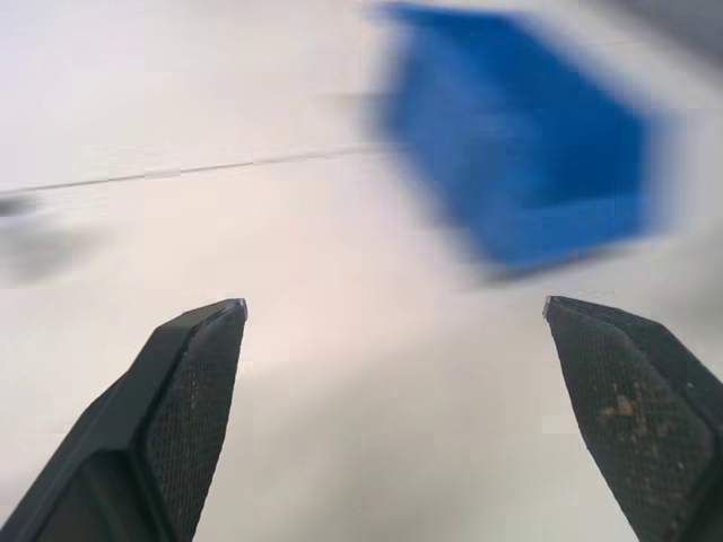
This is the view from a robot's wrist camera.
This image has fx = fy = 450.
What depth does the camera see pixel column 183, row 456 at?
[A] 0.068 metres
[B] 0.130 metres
A
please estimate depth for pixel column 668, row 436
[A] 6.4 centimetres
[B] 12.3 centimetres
A
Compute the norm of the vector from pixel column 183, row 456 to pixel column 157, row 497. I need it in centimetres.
0.8 centimetres
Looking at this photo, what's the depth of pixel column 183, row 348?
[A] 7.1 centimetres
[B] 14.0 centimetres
A
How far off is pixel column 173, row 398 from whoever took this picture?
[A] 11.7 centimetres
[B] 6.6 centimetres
B
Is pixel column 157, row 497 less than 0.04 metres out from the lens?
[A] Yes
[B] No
B
